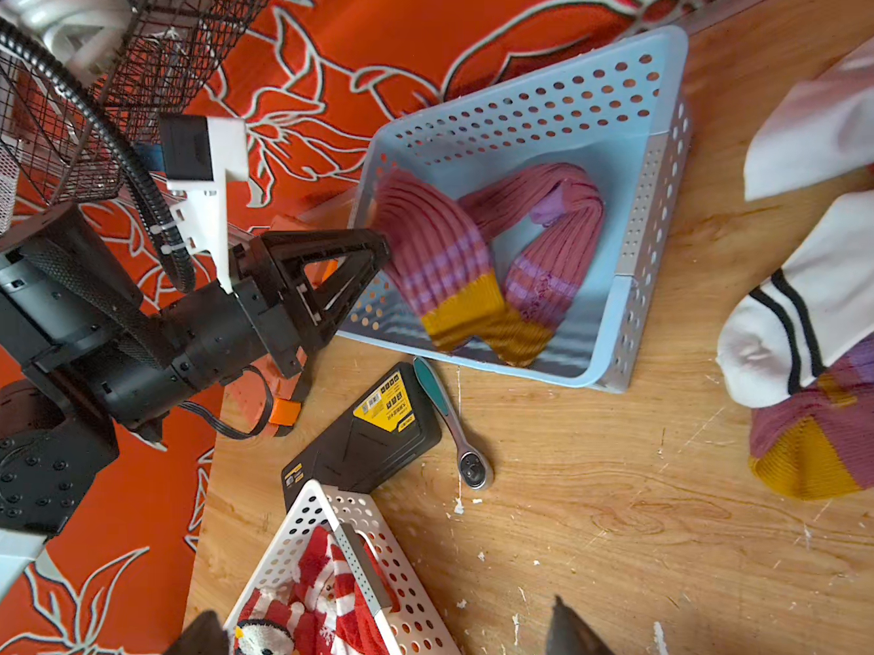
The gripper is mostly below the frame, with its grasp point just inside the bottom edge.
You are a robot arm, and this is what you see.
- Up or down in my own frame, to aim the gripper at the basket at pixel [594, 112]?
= up
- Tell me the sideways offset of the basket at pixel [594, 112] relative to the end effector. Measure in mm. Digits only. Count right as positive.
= 157
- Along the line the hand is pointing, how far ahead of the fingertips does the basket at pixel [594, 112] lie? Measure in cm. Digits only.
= 33.0
